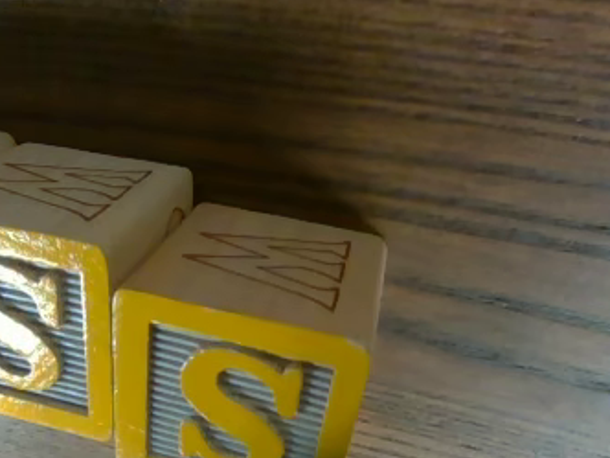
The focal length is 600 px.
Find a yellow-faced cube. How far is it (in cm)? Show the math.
Location: (247, 309)
Opposite edges: (116, 335), (365, 384)
Apparent span = √((365 - 116)² + (384 - 335)²) = 254 px
Physical span ≈ 3.0 cm
Distance from the camera = focal length × physical span / apparent span = 600 × 3.0 / 254 = 7.1 cm
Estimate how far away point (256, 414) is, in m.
0.074
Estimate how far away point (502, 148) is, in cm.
8.0
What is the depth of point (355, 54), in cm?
7.9
